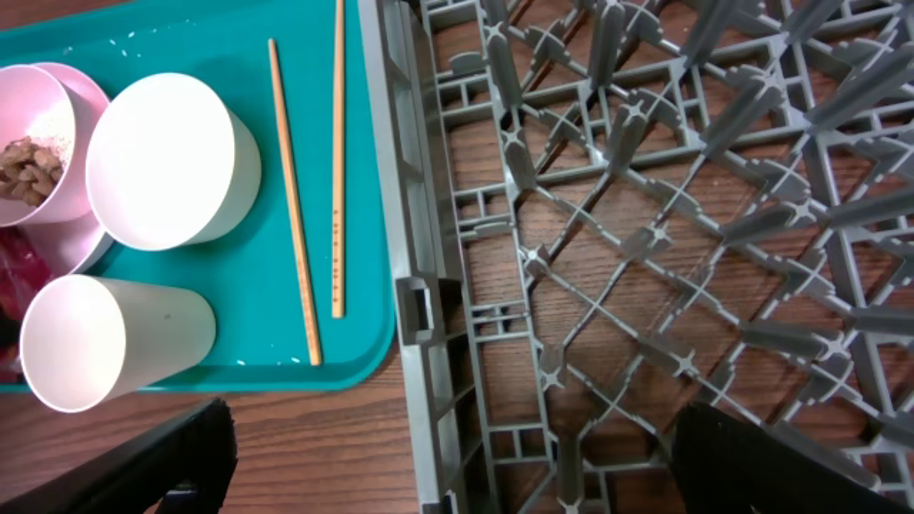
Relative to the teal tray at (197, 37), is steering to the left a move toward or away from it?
Toward
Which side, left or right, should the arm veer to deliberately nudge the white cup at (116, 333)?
Left
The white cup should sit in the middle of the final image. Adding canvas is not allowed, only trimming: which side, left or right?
Right
